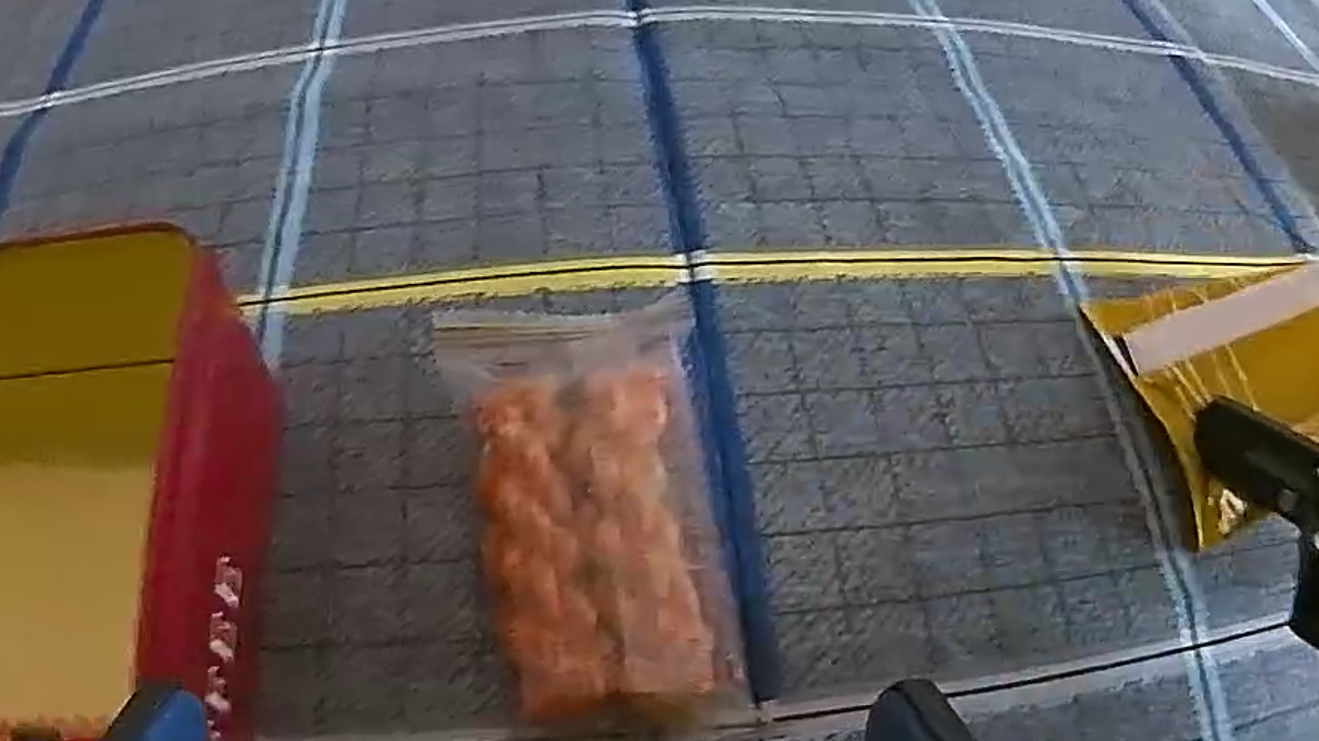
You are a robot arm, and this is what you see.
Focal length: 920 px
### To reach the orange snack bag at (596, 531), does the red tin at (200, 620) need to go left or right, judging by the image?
right

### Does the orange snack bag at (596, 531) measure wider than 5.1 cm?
no

